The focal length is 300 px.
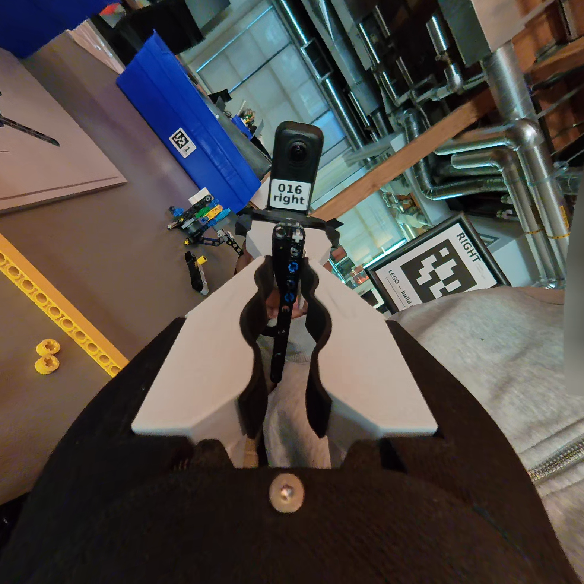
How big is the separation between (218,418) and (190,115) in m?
0.573

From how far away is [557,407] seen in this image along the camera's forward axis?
213 millimetres

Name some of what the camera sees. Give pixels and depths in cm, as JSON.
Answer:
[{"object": "long thin lego beam", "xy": [284, 302], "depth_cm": 14.9}, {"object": "partly built multicoloured assembly", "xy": [201, 217], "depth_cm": 34.4}, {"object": "open instruction booklet", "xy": [3, 140], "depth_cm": 18.2}, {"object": "brown tabletop", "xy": [96, 240], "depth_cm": 20.9}, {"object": "blue plastic bin", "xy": [185, 120], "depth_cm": 51.3}, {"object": "light grey zipped sweatshirt", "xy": [495, 376], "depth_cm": 24.9}]

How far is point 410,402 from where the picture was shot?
0.228ft

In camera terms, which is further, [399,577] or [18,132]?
[18,132]

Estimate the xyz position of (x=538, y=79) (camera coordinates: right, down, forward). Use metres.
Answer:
(2.002, -1.720, 2.414)

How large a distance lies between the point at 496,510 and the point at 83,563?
66 mm

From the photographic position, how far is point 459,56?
8.899 ft

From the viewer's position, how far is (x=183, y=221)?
347 mm

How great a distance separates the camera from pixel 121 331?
17.9 cm

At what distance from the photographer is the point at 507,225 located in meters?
3.233

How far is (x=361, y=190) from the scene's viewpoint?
2.953 m

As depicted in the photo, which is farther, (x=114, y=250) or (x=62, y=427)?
(x=114, y=250)

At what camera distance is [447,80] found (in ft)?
8.704

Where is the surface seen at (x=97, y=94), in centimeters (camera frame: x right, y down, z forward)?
(-24.9, -25.3, 38.1)

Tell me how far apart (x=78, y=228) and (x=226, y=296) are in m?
0.160

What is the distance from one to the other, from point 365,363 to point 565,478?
0.649ft

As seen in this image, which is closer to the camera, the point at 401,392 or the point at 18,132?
the point at 401,392
